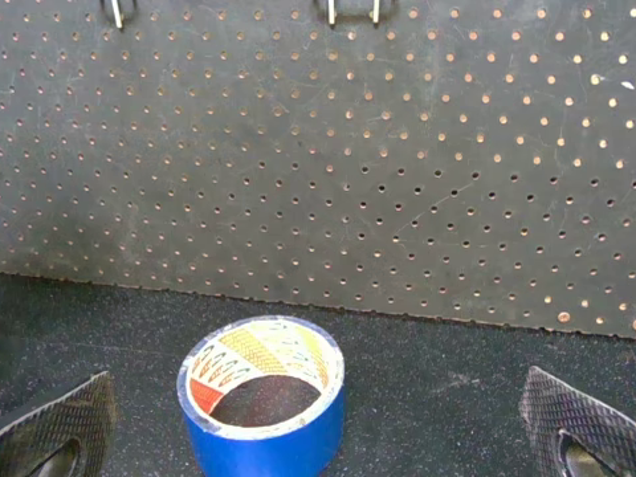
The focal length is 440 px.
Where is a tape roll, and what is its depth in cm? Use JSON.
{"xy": [264, 349], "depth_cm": 28.3}
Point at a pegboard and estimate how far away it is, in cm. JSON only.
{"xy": [464, 160], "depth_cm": 29.5}
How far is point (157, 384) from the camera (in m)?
0.294
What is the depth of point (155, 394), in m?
0.288
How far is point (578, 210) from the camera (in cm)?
29.2
